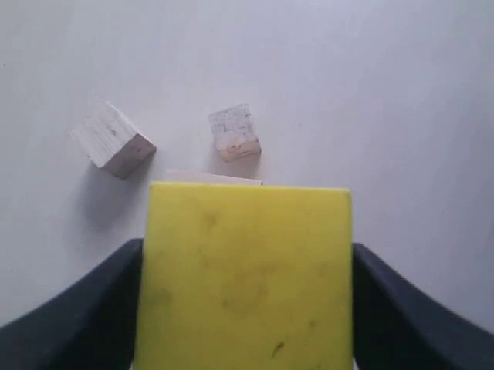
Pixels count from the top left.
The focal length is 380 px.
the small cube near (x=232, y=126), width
Approximately 3.8 centimeters.
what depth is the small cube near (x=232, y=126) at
Approximately 35.2 centimeters.
